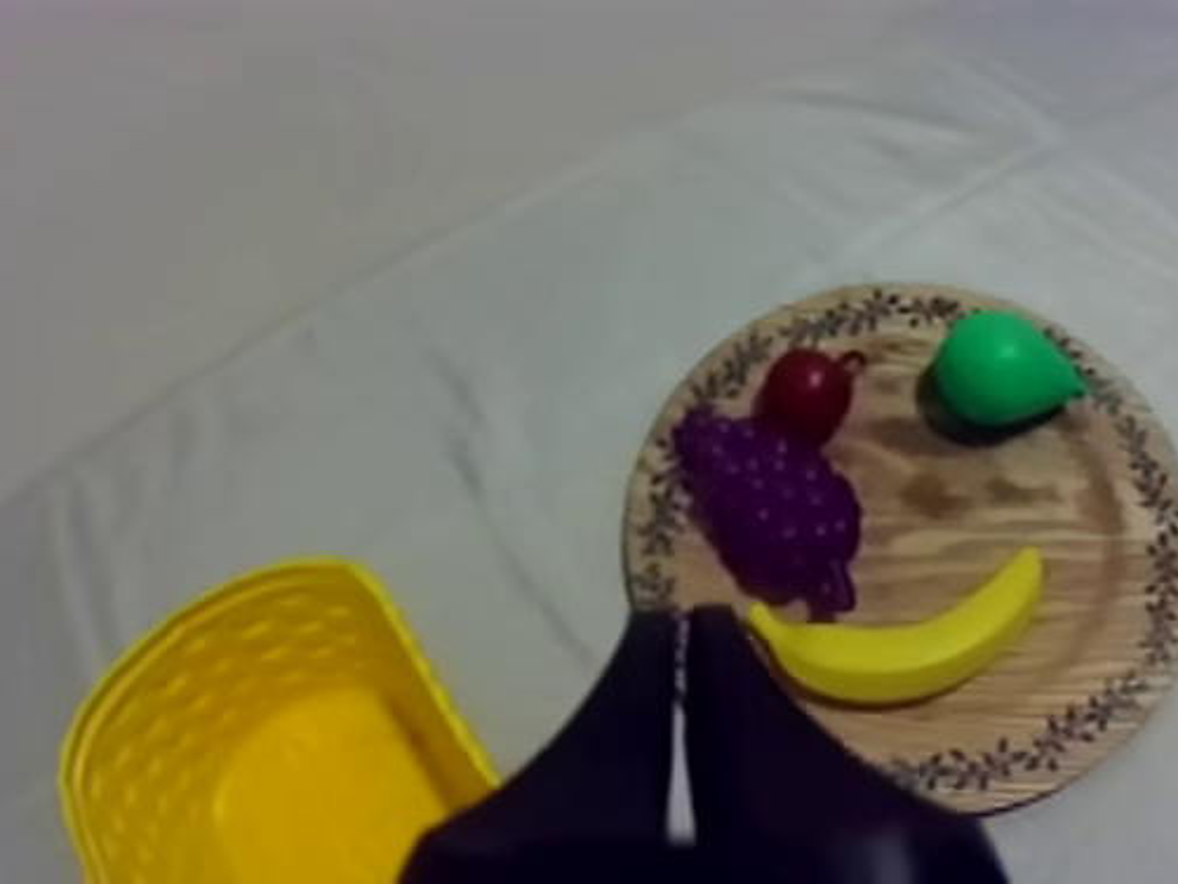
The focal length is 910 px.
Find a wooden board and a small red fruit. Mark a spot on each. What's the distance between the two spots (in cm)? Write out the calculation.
Wooden board: at (1075, 492), depth ≈ 48.7 cm
Small red fruit: at (807, 393), depth ≈ 49.2 cm
Gap in the image plane ≈ 16.9 cm
Depth gap = 49.2 - 48.7 = 0.5 cm
Distance = √(gap in the image plane² + depth gap²) = √(16.9² + 0.5²) = 16.9 cm
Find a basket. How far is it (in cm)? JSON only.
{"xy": [273, 753], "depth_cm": 44.6}
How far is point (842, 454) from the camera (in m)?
0.52
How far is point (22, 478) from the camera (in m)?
0.56
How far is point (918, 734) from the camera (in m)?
0.42
